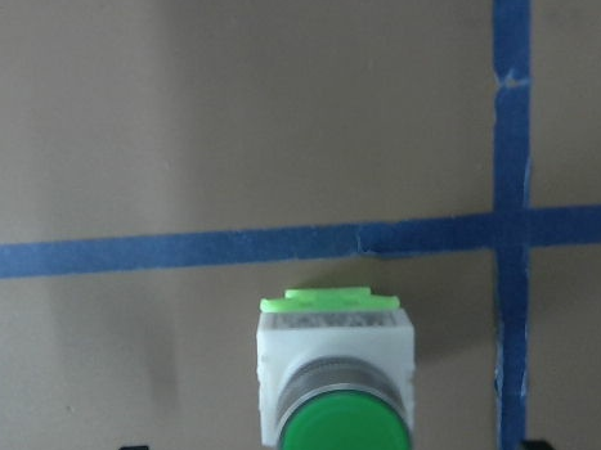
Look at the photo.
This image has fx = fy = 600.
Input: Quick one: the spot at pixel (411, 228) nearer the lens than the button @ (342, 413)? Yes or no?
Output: no
